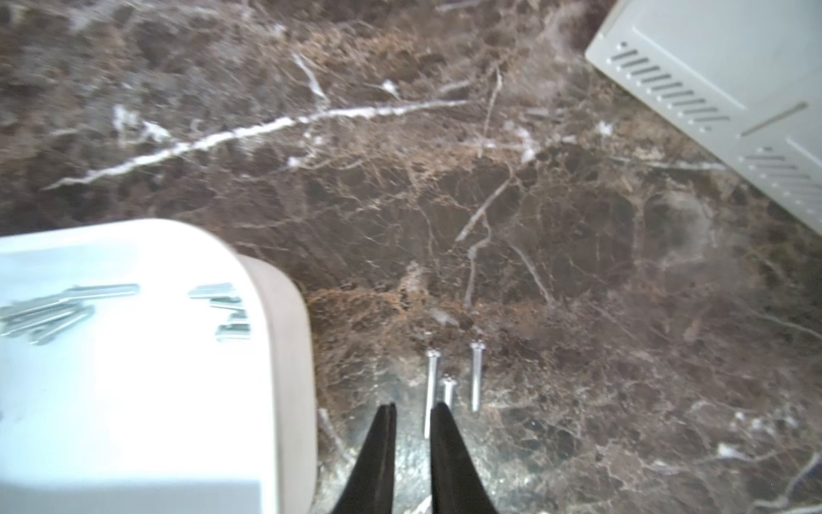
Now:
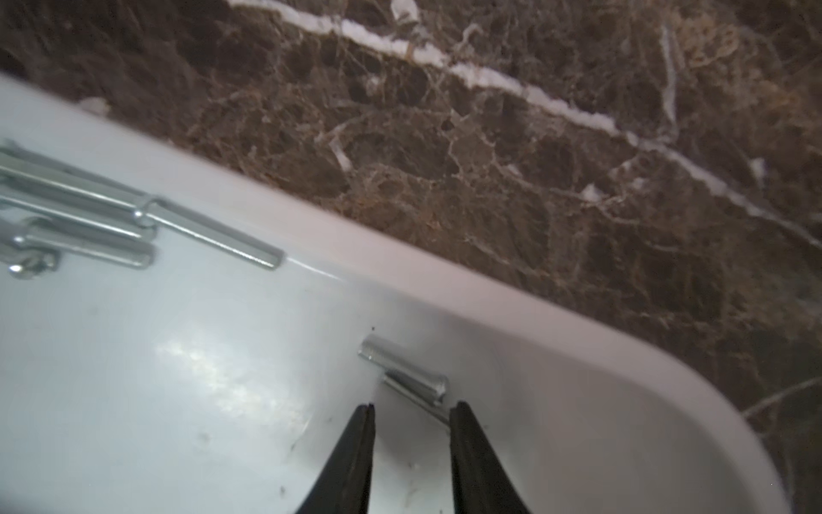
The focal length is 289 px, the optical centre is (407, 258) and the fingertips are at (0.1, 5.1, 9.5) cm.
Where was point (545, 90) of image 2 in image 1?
[244, 126]
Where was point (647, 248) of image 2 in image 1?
[341, 171]
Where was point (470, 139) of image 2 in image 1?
[216, 174]
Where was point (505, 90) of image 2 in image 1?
[224, 140]
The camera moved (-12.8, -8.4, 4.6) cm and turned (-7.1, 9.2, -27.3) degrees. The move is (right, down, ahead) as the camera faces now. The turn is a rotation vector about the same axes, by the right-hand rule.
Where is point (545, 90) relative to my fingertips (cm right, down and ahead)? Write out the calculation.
Match in image 1: (244, 126)
Lens distortion: small
Corrected for the turn = (244, 126) rotated by (7.1, -9.2, 27.3) degrees = (267, -21)
Disparity in x = 267 - 545 = -278 px
Pixels from centre = 267 - 407 = -140 px
Depth = (focal length * move right - pixels from centre * move ahead) / disparity = (289 * (-12.8) - (-140) * 4.6) / (-278) = (-3699.2 - (-644)) / (-278) = -3055.2 / (-278) = 11.0 cm
Right of the camera ~ 5.3 cm
Down from the camera ~ -6.0 cm
From the fingertips = (right, down, depth) - fingertips = (5.3, -6.0, 11.0) - (0.1, 5.1, 9.5) = (5.2, -11.1, 1.5) cm
Between the fingers? no
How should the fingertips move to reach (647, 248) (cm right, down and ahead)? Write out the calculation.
Match in image 1: (341, 171)
Lens distortion: small
Corrected for the turn = (341, 171) rotated by (7.1, -9.2, 27.3) degrees = (349, 93)
Disparity in x = 349 - 647 = -298 px
Pixels from centre = 349 - 407 = -58 px
Depth = (focal length * move right - pixels from centre * move ahead) / disparity = (289 * (-12.8) - (-58) * 4.6) / (-298) = (-3699.2 - (-266.8)) / (-298) = -3432.4 / (-298) = 11.5 cm
Right of the camera = (x - centre x) * depth / focal length = (647 - 407) * 11.5 / 289 = 9.6 cm
Down from the camera = (y - centre y) * depth / focal length = (248 - 258) * 11.5 / 289 = -0.4 cm
From the fingertips = (right, down, depth) - fingertips = (9.6, -0.4, 11.5) - (0.1, 5.1, 9.5) = (9.5, -5.5, 2.0) cm
Between the fingers? no
